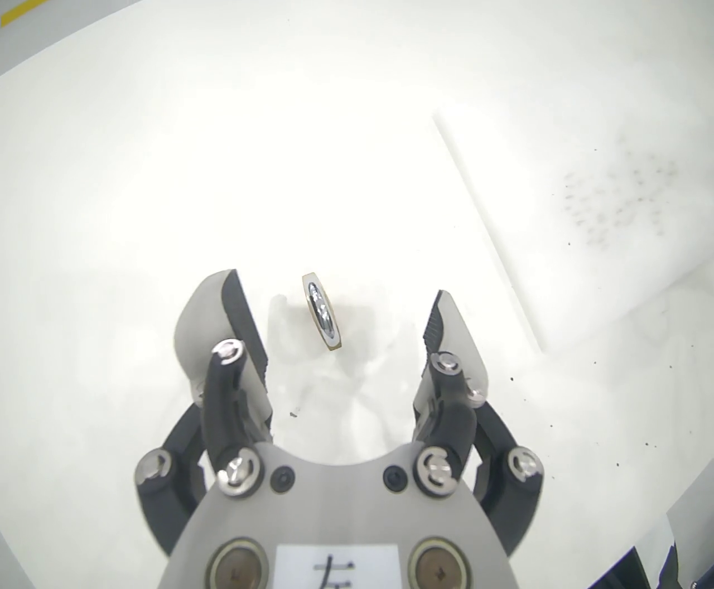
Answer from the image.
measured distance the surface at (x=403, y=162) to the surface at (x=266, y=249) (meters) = 0.115
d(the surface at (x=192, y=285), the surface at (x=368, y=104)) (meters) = 0.179
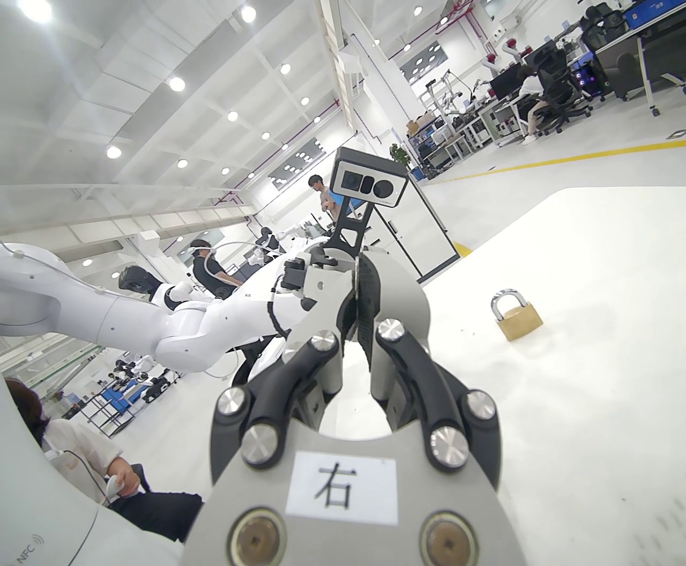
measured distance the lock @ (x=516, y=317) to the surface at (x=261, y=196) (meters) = 6.868
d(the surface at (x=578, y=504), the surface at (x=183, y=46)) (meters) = 4.435
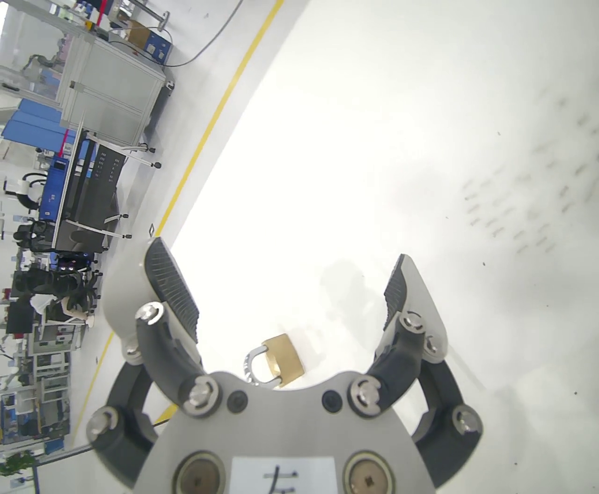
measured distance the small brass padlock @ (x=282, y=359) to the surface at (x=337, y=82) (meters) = 0.289
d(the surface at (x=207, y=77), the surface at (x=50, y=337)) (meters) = 4.985
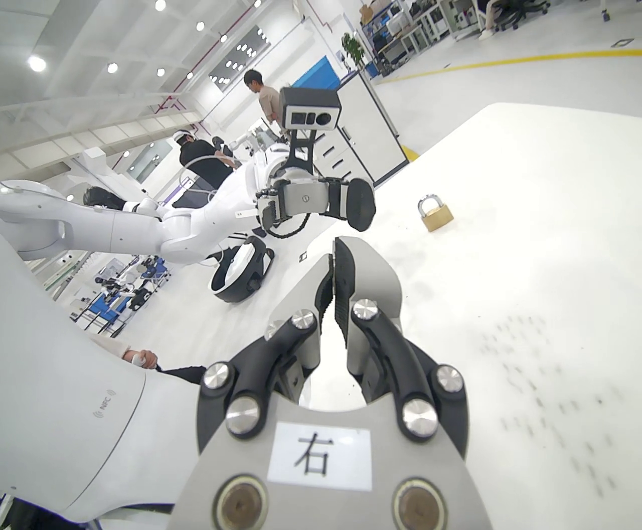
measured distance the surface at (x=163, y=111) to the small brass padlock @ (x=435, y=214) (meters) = 7.469
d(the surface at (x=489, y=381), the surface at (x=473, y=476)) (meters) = 0.080
